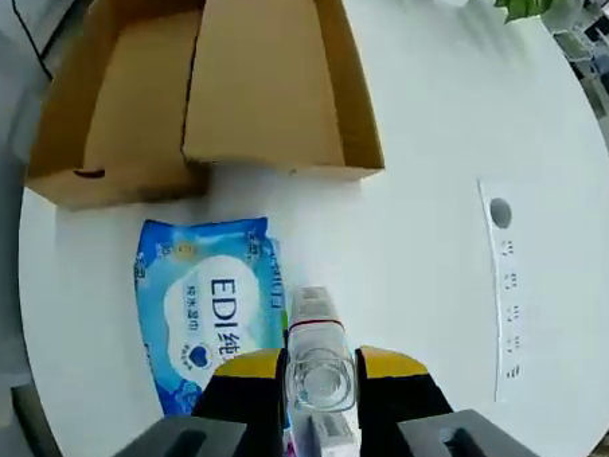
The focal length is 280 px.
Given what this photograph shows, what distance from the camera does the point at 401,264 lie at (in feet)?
0.860

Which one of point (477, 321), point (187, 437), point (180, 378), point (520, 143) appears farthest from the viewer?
point (520, 143)

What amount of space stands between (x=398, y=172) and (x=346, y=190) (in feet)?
0.205

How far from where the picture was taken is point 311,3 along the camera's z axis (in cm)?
28.9

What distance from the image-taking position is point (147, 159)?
24.5 centimetres

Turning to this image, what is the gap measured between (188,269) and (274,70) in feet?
0.609

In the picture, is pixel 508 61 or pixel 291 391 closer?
pixel 291 391

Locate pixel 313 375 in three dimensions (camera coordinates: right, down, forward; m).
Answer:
(0.003, 0.055, 0.096)

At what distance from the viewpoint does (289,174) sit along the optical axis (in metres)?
0.263

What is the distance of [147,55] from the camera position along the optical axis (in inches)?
10.47

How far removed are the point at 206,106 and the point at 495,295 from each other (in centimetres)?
34.7

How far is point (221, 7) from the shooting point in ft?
0.657

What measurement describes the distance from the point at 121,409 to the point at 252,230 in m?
0.236

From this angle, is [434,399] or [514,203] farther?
[514,203]

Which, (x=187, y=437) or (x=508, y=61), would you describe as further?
(x=508, y=61)

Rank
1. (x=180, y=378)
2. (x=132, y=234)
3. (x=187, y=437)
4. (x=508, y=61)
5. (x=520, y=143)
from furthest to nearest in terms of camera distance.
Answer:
(x=508, y=61), (x=520, y=143), (x=132, y=234), (x=180, y=378), (x=187, y=437)

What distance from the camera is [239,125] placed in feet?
0.635

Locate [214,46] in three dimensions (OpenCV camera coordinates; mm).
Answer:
(-76, -149, 190)

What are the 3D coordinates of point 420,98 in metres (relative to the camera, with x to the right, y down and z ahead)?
(0.141, -0.161, 0.304)

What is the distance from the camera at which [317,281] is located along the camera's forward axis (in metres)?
0.249

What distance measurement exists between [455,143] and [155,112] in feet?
1.136

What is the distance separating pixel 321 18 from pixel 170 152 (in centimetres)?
24.6

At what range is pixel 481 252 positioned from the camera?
27.7cm
